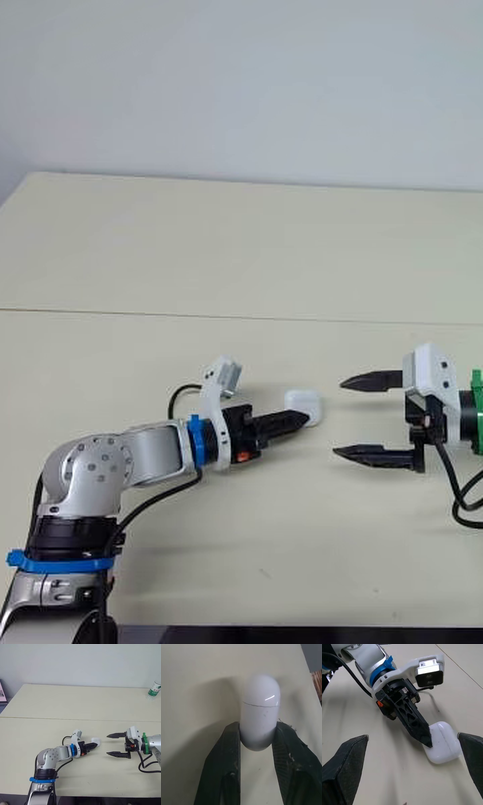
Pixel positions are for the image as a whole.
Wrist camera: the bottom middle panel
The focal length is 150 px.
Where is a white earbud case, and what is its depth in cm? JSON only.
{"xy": [259, 711], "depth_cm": 7.6}
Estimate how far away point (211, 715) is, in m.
0.094
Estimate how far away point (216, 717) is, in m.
0.097
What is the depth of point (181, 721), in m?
0.078
